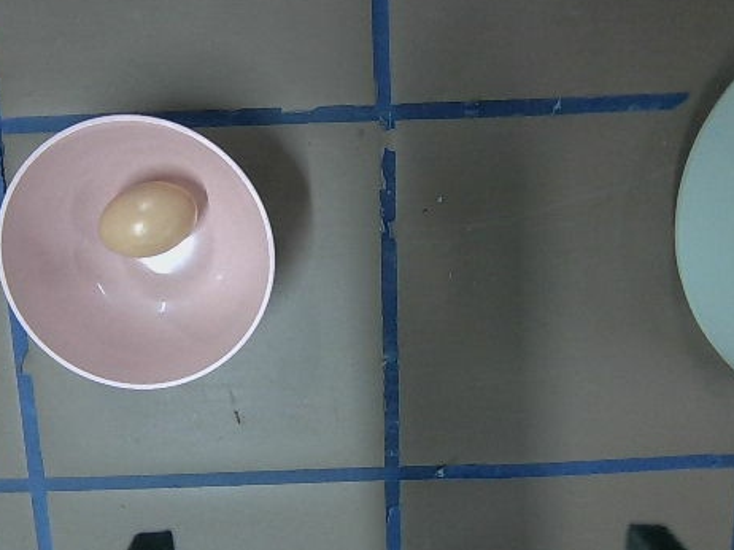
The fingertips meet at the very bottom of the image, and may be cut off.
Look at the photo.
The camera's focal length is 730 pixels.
the pink bowl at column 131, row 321 lateral displacement from the jaws - Left: 14 centimetres
remaining stroke from the fingertips to the pink bowl - 29 centimetres
